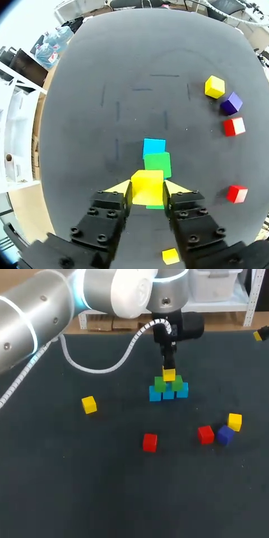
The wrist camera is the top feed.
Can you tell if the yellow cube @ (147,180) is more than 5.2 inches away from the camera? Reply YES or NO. NO.
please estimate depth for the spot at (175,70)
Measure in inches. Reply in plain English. The camera is 8.0 inches from the spot at (175,70).
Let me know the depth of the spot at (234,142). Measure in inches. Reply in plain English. I'd estimate 6.7 inches.
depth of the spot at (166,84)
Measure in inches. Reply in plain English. Around 8.0 inches.
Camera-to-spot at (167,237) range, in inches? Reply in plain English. Roughly 6.5 inches.
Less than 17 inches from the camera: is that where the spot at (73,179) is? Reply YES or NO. YES.
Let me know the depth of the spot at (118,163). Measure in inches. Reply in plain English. Depth: 7.7 inches.
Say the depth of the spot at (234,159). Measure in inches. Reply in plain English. Roughly 6.6 inches from the viewpoint.
